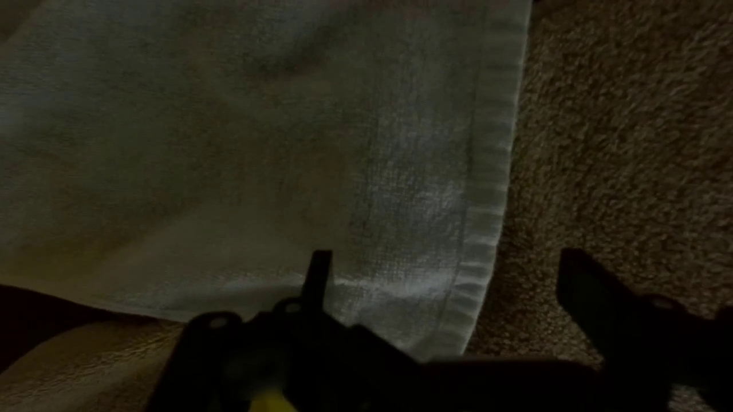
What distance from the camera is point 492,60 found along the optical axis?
175 mm

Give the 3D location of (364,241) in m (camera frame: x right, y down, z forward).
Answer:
(-0.002, 0.015, 0.186)

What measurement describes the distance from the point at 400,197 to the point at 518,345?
0.10 m

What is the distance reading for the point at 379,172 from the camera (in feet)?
0.59

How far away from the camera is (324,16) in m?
0.18

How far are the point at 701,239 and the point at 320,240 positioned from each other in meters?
0.17

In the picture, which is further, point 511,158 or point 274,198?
point 274,198

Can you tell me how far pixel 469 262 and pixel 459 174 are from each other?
41mm

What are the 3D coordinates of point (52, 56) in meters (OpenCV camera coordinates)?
(-0.161, -0.078, 0.214)

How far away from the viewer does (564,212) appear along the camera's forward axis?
0.19 m

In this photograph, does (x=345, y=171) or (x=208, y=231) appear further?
(x=208, y=231)

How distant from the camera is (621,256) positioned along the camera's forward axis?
19.1cm

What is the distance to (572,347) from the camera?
0.672ft

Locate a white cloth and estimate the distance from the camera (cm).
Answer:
(257,143), 20.5 cm

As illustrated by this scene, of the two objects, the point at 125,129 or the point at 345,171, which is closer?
the point at 345,171

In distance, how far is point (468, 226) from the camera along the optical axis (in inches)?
7.30

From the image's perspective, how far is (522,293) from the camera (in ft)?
0.66

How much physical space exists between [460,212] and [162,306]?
0.17 metres
